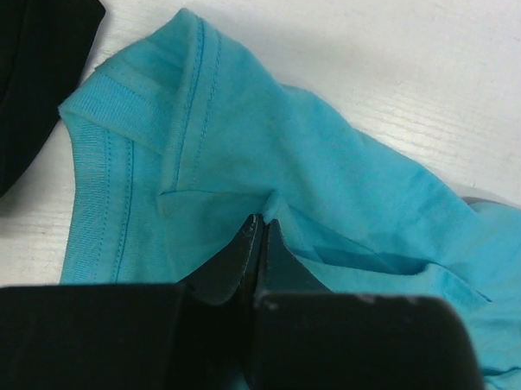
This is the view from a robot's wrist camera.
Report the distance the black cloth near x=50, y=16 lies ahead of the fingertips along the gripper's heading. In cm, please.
2.3
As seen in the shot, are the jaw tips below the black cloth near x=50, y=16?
yes
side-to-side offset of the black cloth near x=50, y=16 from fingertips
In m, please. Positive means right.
-0.064
